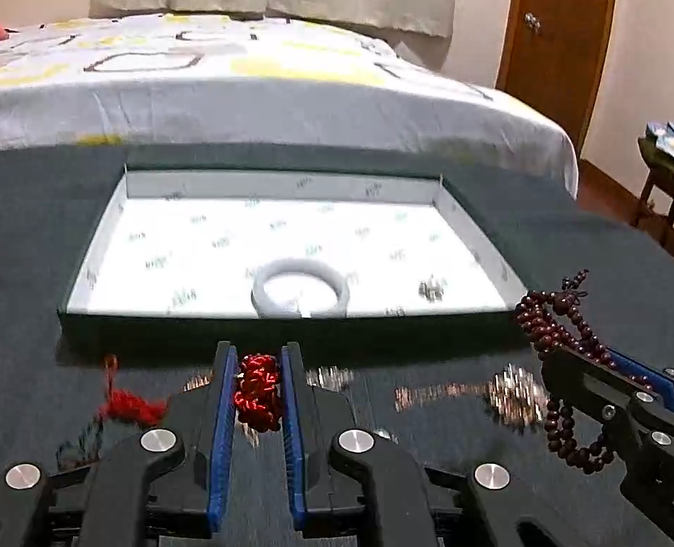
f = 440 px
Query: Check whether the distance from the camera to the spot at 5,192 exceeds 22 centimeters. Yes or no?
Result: yes
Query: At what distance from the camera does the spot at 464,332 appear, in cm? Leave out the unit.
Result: 28.6
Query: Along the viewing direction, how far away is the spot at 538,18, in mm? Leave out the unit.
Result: 1929
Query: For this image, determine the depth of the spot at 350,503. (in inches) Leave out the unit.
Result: 2.6
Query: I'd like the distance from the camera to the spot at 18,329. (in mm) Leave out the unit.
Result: 231
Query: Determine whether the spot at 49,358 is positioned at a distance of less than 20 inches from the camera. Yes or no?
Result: yes
